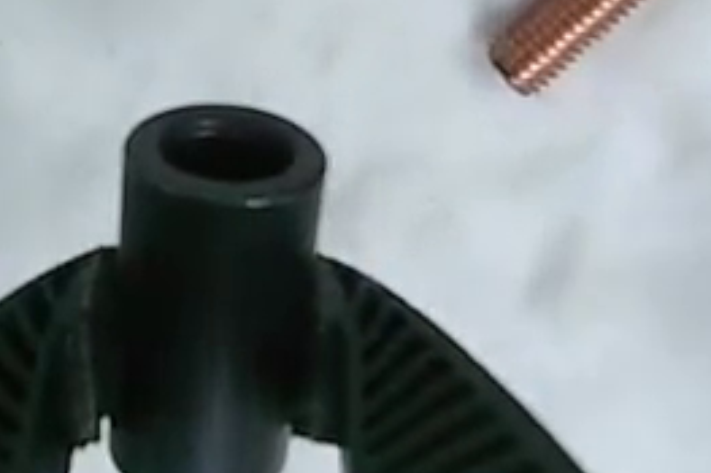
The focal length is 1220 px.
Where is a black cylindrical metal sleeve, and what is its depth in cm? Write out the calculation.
Position in the image: (212, 285)
Edge pixels: (105, 297), (315, 313)
Span in pixels = √((315 − 105)² + (313 − 297)²) = 211 px
True span ≈ 2.2 cm
Distance = focal length × true span ÷ span in pixels = 1220 × 2.2 ÷ 211 = 12.7 cm
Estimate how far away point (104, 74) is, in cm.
17.3
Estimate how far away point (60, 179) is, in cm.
17.8
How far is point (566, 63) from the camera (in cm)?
16.4
